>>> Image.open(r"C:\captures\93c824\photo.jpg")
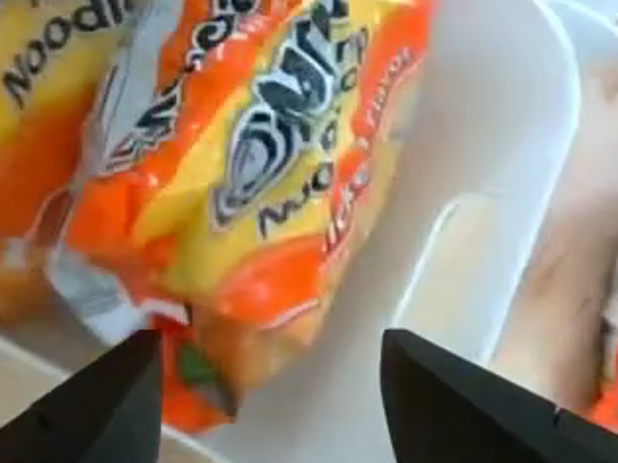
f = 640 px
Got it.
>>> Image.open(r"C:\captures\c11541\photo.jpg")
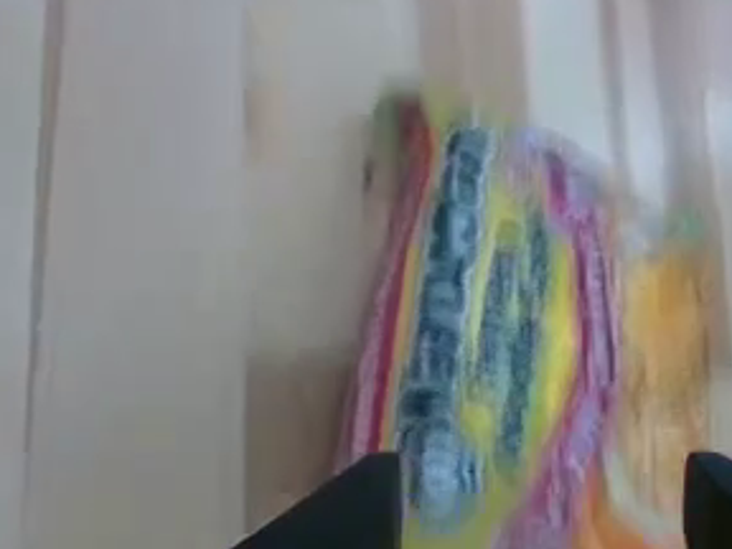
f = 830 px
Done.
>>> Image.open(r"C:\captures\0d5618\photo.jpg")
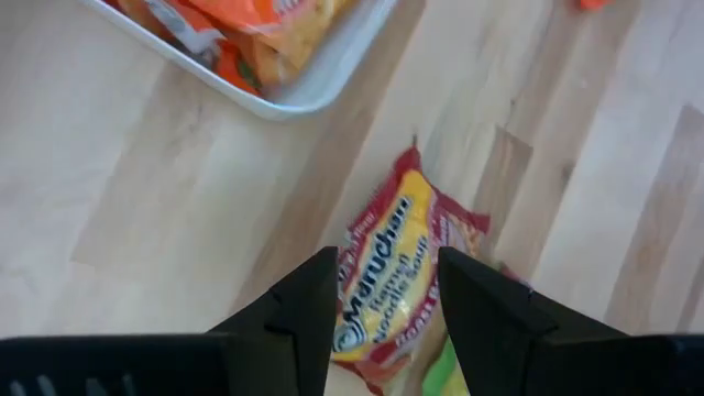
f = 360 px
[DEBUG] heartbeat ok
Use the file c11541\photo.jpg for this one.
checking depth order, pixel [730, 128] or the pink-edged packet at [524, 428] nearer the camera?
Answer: the pink-edged packet at [524, 428]
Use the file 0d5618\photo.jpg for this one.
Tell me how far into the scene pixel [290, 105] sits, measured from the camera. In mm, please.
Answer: approximately 233 mm
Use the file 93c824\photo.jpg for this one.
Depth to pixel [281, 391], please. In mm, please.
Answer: approximately 221 mm
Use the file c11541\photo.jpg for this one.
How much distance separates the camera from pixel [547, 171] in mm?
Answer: approximately 216 mm
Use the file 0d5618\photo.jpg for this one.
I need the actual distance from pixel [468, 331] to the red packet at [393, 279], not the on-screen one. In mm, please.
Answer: approximately 119 mm
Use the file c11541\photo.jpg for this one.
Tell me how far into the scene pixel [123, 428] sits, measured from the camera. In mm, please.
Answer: approximately 177 mm
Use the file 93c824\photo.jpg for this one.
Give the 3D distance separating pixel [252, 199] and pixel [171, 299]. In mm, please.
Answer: approximately 24 mm
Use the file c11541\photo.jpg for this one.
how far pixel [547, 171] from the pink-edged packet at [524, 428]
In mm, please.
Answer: approximately 70 mm
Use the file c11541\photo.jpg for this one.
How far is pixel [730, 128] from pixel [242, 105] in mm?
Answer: approximately 201 mm
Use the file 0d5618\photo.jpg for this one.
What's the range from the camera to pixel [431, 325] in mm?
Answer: approximately 267 mm
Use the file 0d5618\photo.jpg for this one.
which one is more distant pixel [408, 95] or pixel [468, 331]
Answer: pixel [408, 95]
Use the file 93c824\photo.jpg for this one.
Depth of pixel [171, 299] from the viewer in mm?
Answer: approximately 114 mm
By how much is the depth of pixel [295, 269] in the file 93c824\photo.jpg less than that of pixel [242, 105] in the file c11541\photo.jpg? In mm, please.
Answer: 89 mm
